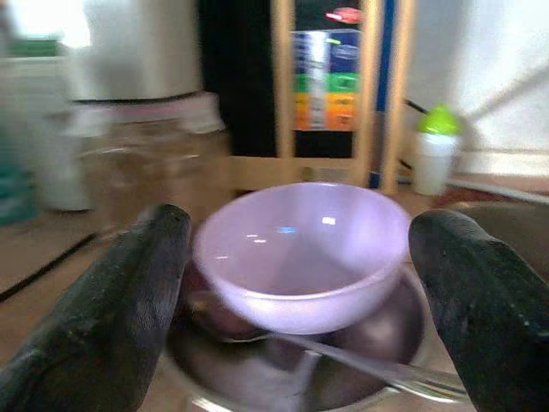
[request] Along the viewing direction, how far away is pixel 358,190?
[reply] 28 cm.
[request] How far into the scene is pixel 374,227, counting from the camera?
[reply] 27 cm.
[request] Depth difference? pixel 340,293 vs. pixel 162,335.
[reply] 11 cm.
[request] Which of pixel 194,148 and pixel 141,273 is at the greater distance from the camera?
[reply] Pixel 194,148.
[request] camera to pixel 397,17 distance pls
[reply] 34 cm.
